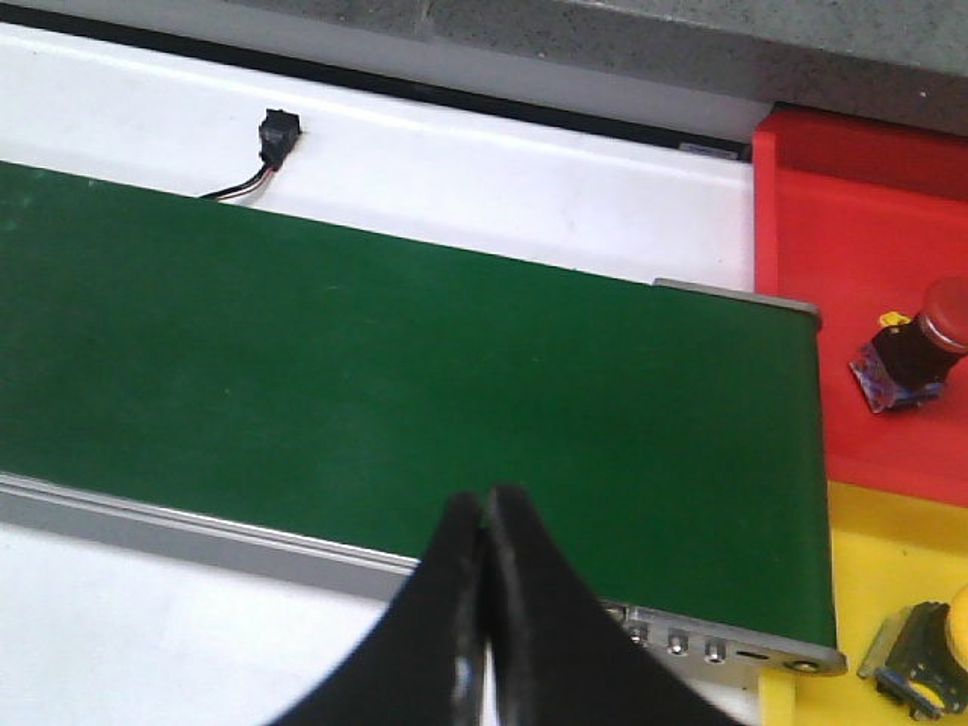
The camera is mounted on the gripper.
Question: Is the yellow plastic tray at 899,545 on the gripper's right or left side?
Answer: Right, I think.

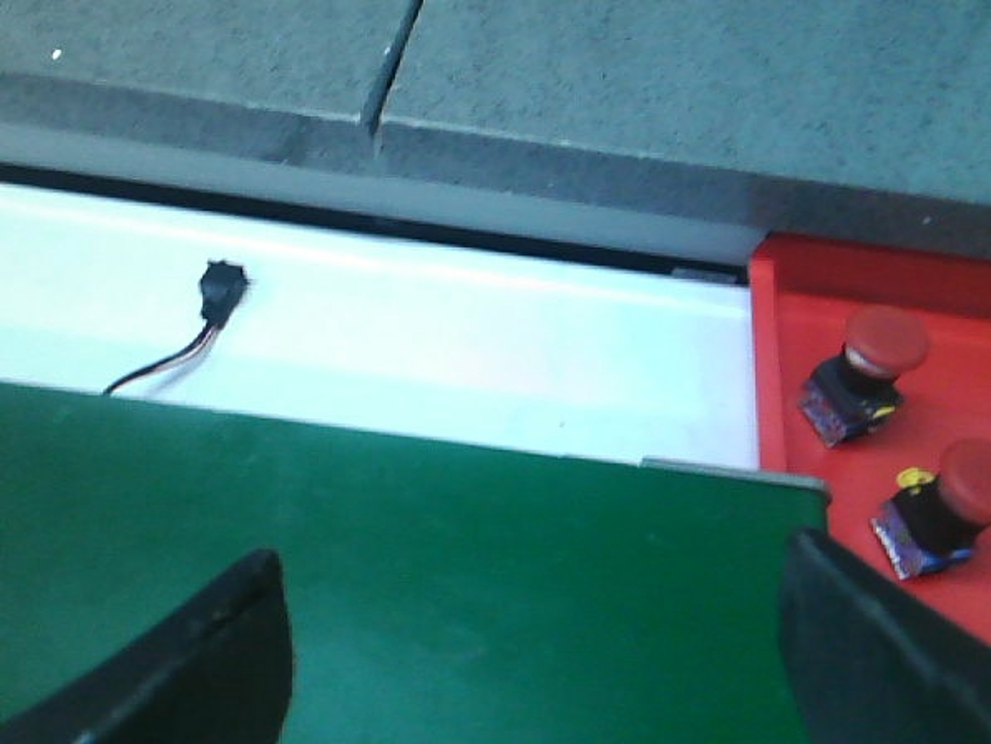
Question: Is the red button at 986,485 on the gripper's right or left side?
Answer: Right, I think.

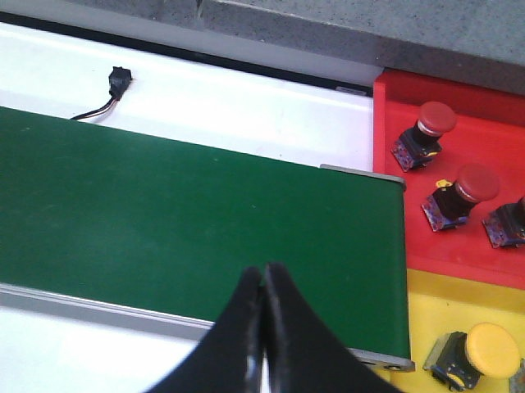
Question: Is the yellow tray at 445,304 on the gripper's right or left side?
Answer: Right, I think.

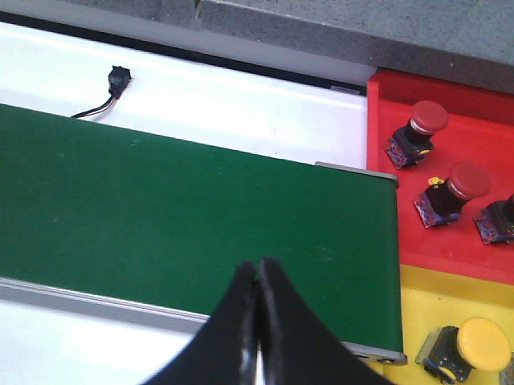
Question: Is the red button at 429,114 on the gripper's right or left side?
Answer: Right, I think.

